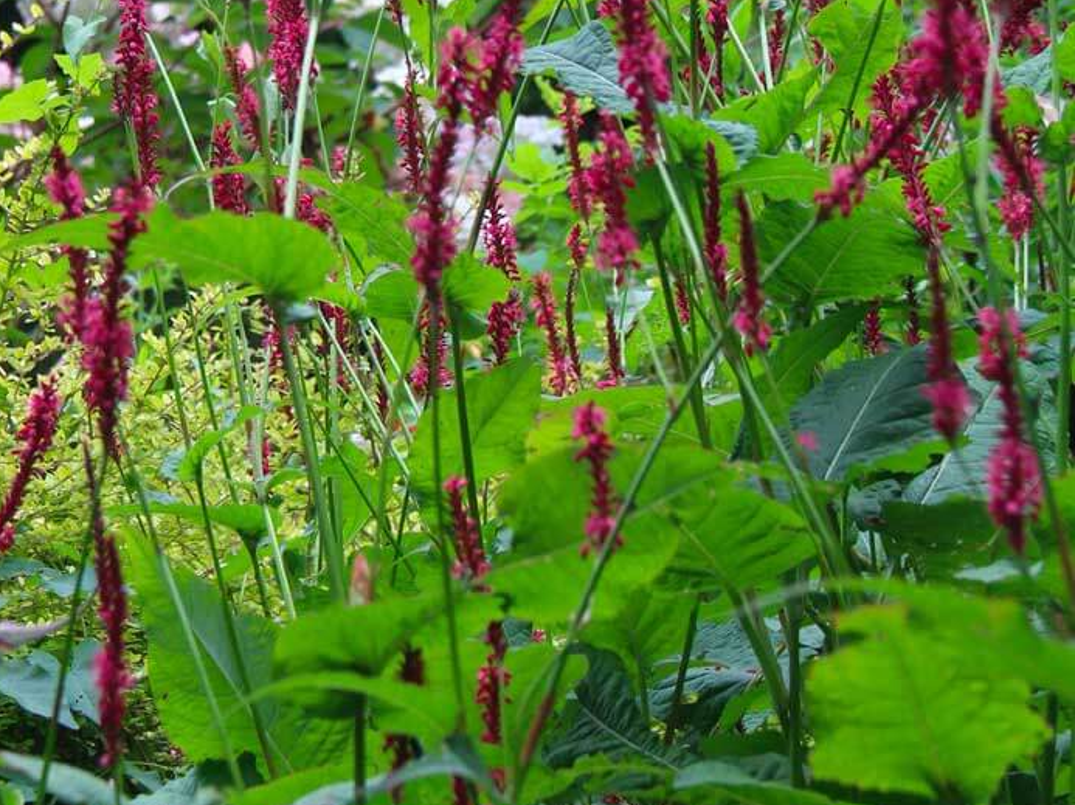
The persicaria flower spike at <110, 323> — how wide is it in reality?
Maybe 1.9 cm.
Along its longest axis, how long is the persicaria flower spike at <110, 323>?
I'd say 10.7 cm.
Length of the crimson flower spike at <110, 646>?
9.9 cm or so.
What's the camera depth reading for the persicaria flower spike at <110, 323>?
About 105.5 cm.
